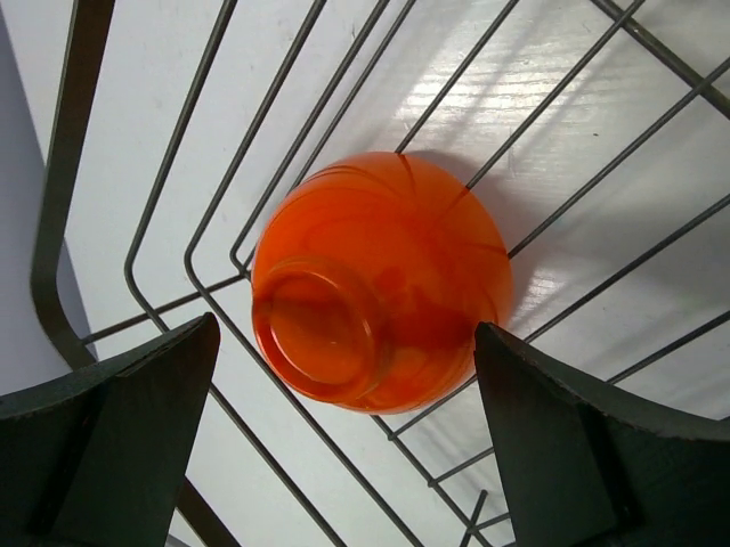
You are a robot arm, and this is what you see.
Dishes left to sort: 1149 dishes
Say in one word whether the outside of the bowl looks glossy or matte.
Glossy
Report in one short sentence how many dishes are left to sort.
There are 1149 dishes left to sort.
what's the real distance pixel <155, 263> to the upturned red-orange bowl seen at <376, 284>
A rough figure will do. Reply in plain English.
Estimated: 245 mm.
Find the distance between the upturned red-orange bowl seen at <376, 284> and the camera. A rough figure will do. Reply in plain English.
I'd say 136 mm.
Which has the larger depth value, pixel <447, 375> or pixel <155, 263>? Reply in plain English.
Pixel <155, 263>, it's more distant.
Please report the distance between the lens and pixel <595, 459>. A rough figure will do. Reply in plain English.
I'd estimate 72 mm.
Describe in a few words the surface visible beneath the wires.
A shiny white surface
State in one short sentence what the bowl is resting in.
The bowl is resting in a dark wire rack.
